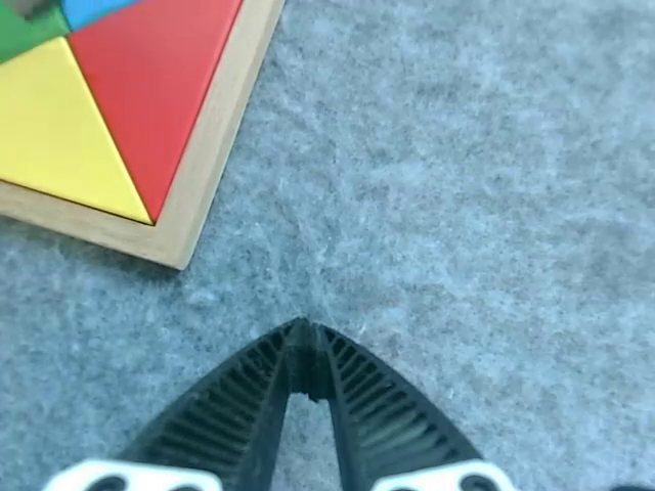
**Question:** distance the spot at pixel (x=563, y=317) and the tray at (x=209, y=154)
Measure in centimeters. Tell me briefly.
**Answer:** I'd say 11 cm.

**Question:** I want to know how far the carpet at (x=491, y=183) is from the spot at pixel (x=600, y=273). Measure in centimeters. Tell me briefly.
**Answer:** Roughly 4 cm.

**Question:** What is the depth value of the tray at (x=209, y=154) in centimeters? Tell me briefly.
**Answer:** About 14 cm from the camera.

**Question:** Next, the distance between the spot at pixel (x=205, y=51) and the spot at pixel (x=544, y=350). Measure in centimeters. Tell me briefly.
**Answer:** I'd say 13 cm.

